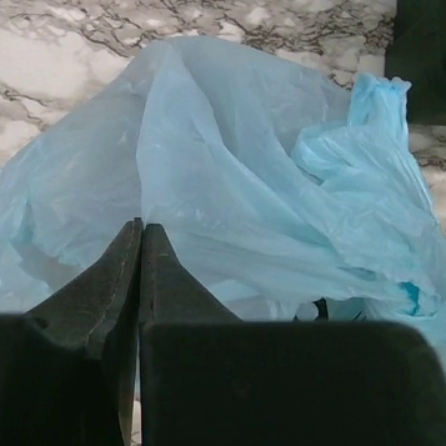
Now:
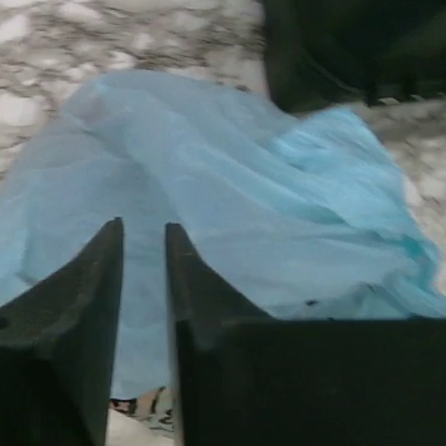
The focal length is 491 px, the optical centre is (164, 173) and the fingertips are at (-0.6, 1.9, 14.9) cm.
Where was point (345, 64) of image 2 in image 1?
out of view
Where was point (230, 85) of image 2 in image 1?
[340, 79]
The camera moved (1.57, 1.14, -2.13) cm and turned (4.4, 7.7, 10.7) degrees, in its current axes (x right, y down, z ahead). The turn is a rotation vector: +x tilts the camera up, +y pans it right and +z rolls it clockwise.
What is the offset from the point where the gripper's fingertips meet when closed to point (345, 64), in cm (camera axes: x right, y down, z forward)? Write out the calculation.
In image 1: out of view, so can't triangulate
Estimated depth ~ 27.1 cm
Right of the camera = (x - centre x) * depth / focal length = (345 - 164) * 27.1 / 491 = 10.0 cm
Down from the camera = (y - centre y) * depth / focal length = (64 - 173) * 27.1 / 491 = -6.0 cm
Offset = (right, down, depth) - fingertips = (10.0, -6.0, 27.1) - (-0.6, 1.9, 14.9) = (10.6, -7.9, 12.2) cm
Between the fingers? no
